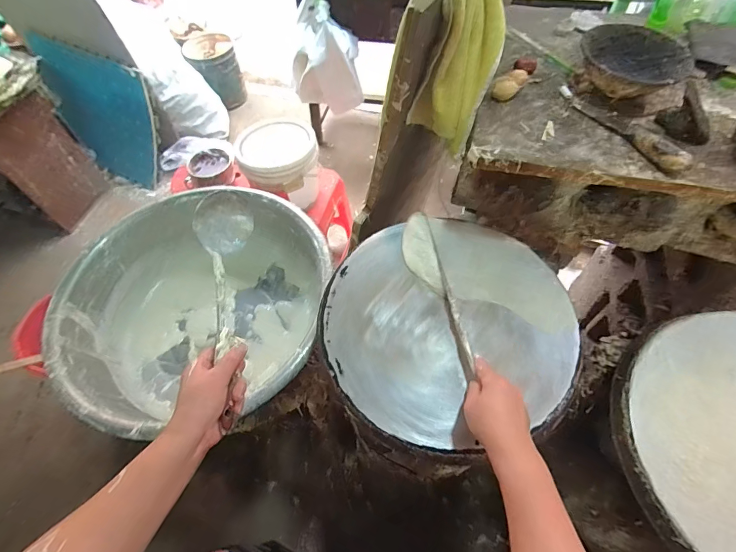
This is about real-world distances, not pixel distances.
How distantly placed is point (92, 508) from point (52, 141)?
188.7 cm

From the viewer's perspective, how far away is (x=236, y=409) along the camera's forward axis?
456mm

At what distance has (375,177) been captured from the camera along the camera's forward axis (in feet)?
2.328

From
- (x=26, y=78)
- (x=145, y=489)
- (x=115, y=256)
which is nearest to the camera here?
(x=145, y=489)

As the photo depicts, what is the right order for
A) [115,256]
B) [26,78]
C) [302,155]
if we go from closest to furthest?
[115,256] < [302,155] < [26,78]

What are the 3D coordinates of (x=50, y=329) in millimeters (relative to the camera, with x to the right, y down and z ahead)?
(-624, 105, 737)

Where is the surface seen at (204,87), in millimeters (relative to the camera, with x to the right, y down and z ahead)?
(-896, -1034, 2071)

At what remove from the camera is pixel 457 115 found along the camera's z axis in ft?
1.996

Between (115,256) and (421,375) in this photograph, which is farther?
(115,256)

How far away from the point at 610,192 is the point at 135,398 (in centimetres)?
103.9

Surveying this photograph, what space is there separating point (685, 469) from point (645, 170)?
372 millimetres

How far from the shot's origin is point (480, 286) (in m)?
0.605

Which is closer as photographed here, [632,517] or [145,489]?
[145,489]

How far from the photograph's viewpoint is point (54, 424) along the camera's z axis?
4.498ft

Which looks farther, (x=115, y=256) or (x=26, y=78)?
(x=26, y=78)

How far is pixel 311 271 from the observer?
0.948m

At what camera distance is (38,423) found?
1.342 meters

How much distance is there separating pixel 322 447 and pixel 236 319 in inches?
22.60

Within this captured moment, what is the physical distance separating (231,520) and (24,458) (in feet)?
2.660

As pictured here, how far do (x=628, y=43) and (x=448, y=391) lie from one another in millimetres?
596

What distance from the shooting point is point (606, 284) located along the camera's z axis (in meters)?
1.174

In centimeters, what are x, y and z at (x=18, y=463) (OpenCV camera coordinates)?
(-121.6, 65.2, 130.8)

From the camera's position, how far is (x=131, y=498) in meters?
0.368
